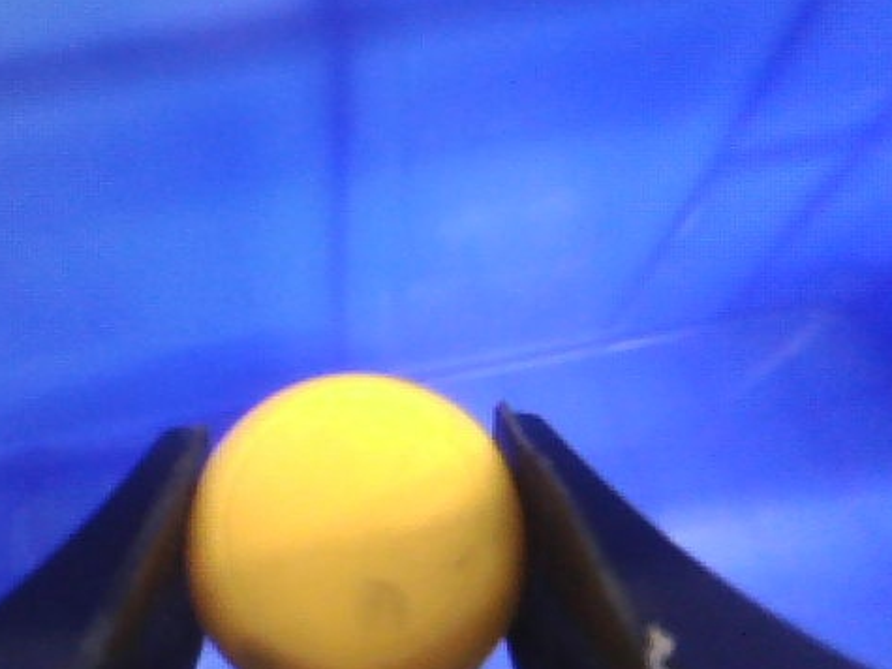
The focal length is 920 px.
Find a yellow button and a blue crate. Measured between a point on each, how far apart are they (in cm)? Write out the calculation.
Yellow button: pixel (359, 527), depth ≈ 9.7 cm
Blue crate: pixel (149, 117), depth ≈ 11.7 cm
Gap in the image plane ≈ 5.2 cm
Depth gap = 11.7 - 9.7 = 2.0 cm
Total distance = √(gap in the image plane² + depth gap²) = √(5.2² + 2.0²) = 5.6 cm
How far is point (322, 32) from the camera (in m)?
0.111
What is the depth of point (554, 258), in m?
0.177
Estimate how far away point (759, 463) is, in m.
0.210
